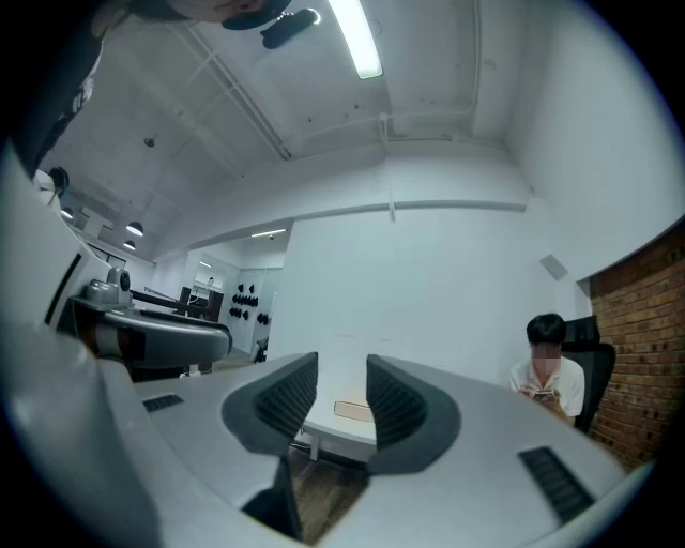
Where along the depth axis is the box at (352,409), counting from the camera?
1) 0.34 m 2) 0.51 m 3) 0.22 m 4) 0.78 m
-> 2
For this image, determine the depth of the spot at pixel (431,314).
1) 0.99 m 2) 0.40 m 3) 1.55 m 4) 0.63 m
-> 1
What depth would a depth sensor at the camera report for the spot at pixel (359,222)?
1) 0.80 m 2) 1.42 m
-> 2
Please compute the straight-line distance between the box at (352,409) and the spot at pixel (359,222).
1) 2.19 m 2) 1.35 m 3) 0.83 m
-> 2
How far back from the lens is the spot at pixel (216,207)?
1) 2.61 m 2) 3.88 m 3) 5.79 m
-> 1
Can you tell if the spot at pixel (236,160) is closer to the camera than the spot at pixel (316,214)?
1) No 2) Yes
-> 1
